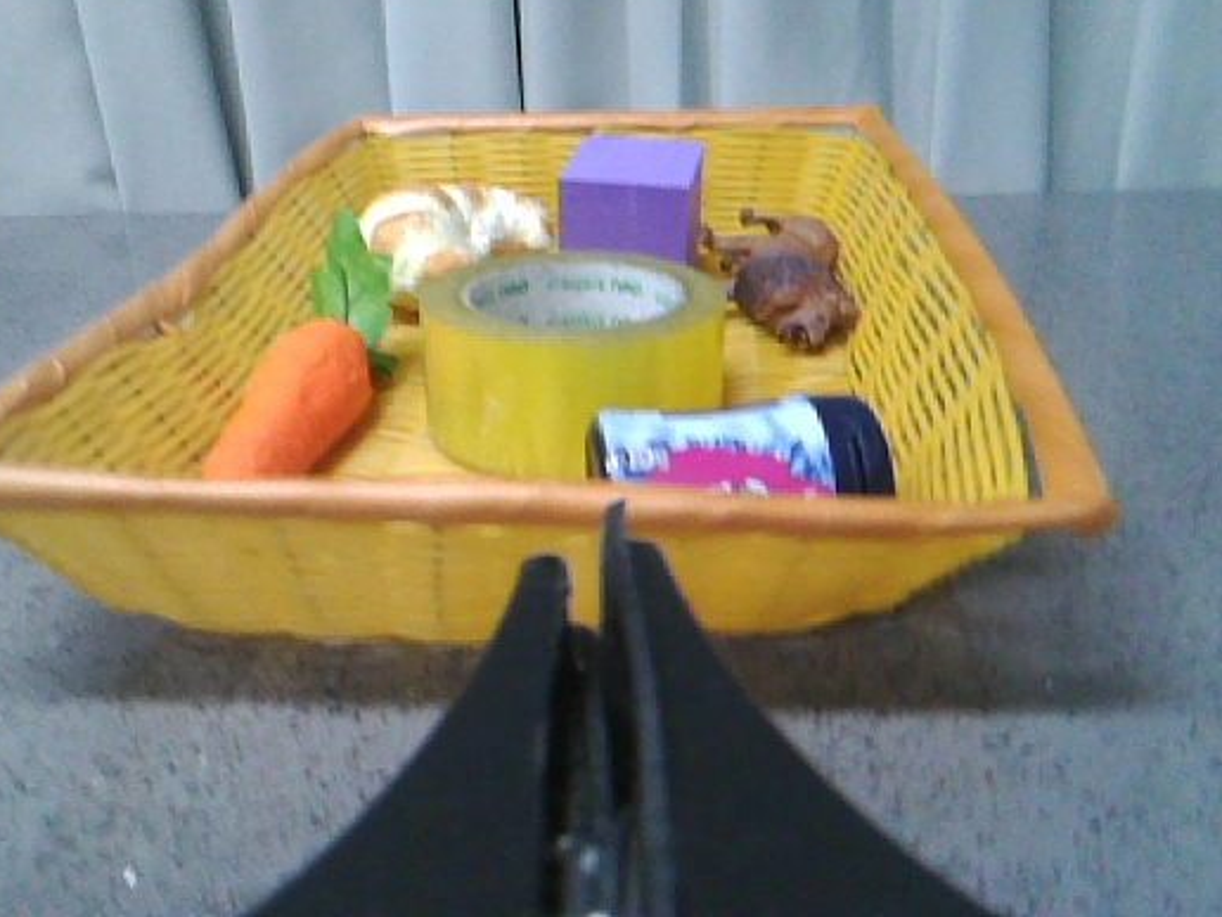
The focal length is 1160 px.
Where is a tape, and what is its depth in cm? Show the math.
Position in the image: (541, 342)
Edges: (425, 364), (721, 364)
Size in pixels = 721 - 425 = 296 px
True size ≈ 10.2 cm
Distance from the camera = focal length × true size / size in pixels = 1160 × 10.2 / 296 = 40.0 cm
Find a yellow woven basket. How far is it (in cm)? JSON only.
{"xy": [399, 543], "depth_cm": 27.4}
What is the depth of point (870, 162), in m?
0.558
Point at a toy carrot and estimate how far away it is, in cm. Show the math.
Position in the image: (309, 389)
Edges: (273, 342), (373, 395)
Size in pixels = √((373 - 273)² + (395 - 342)²) = 113 px
True size ≈ 4.1 cm
Distance from the camera = focal length × true size / size in pixels = 1160 × 4.1 / 113 = 42.1 cm
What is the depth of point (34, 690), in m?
0.312
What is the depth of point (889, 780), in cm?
26.6
